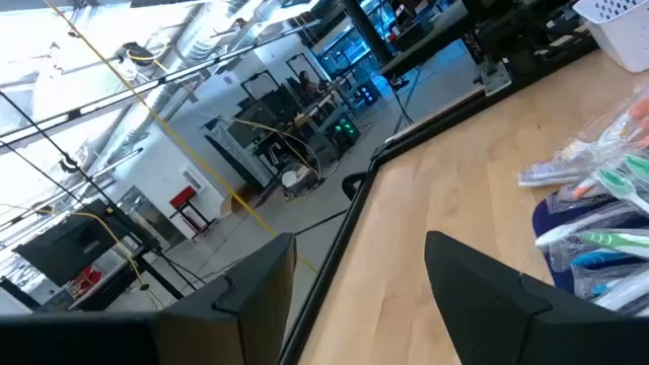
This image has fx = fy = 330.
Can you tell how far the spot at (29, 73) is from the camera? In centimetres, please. Roughly 326.9 cm.
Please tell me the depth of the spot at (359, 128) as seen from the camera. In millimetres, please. The spot at (359, 128) sits about 5231 mm away.
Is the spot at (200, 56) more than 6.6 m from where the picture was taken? Nope.
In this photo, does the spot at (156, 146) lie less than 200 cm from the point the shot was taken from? Nope.
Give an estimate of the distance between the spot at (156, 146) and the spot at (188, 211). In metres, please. They're about 1.134 m apart.
